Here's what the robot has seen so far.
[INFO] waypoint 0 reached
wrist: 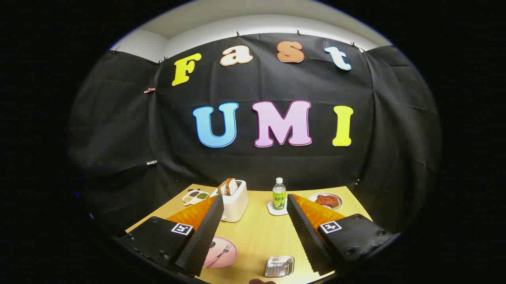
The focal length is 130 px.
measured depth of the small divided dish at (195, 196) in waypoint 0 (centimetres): 72
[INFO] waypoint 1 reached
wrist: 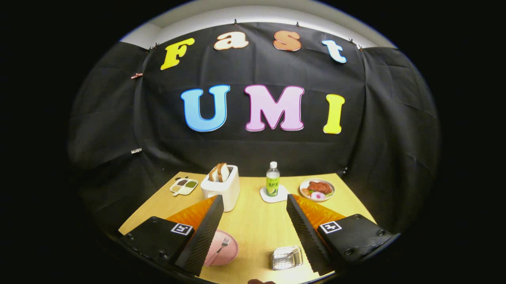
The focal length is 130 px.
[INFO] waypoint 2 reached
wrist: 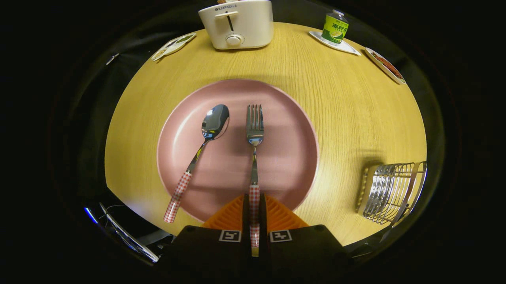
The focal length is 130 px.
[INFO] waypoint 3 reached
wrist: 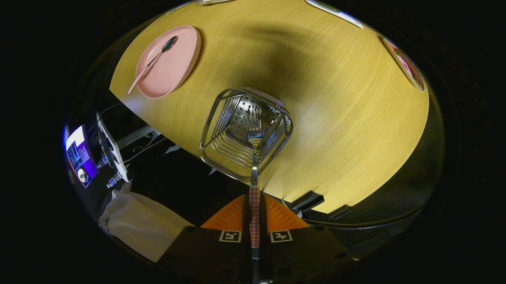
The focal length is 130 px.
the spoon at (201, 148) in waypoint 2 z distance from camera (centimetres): 16
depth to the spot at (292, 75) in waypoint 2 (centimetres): 18
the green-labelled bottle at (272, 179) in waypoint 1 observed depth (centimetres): 54
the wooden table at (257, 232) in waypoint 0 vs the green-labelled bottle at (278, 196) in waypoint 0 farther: green-labelled bottle
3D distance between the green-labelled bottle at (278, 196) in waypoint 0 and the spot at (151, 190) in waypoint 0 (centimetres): 104
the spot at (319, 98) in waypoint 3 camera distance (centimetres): 17
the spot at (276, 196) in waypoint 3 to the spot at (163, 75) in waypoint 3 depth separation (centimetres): 12
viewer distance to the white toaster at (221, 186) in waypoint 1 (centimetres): 46
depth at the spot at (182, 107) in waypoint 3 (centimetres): 22
